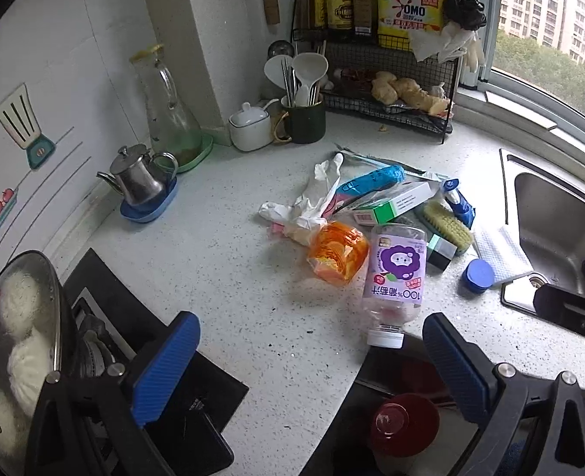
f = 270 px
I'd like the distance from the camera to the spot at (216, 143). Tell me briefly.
About 555mm.

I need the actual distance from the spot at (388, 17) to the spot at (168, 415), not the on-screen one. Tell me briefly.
That's roughly 741mm.

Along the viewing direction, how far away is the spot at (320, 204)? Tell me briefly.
Around 346mm.

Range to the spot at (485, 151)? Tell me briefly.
446mm from the camera.

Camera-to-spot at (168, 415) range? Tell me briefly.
232mm.

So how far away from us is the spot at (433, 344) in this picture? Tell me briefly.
I'd say 92mm.

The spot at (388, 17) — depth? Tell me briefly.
It's 362mm away.

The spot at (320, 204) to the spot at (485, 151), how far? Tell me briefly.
It comes to 428mm.

